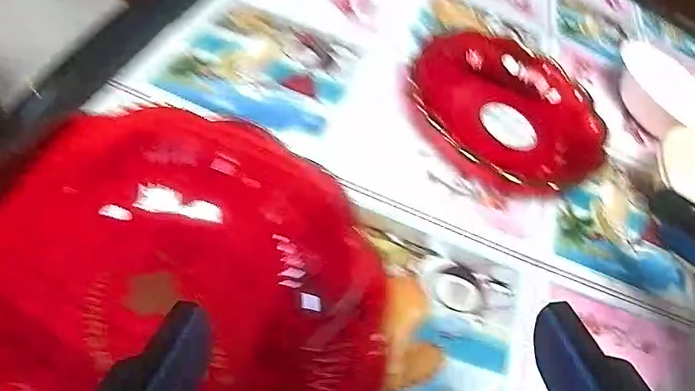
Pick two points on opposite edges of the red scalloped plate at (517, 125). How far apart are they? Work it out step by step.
Real size ≈ 15.2 cm
Edge pixels: (430, 40), (576, 181)
Size in the image = √((576 - 430)² + (181 - 40)²) = 203 px
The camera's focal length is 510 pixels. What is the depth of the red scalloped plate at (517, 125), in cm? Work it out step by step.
Depth = focal length × real size / size in the image = 510 × 15.2 / 203 = 38.2 cm
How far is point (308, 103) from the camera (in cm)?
33.6
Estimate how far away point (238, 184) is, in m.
0.243
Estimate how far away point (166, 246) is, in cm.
23.7
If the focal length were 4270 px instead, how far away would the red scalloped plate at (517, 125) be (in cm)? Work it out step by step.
Depth = focal length × real size / size in the image = 4270 × 15.2 / 203 = 319.7 cm
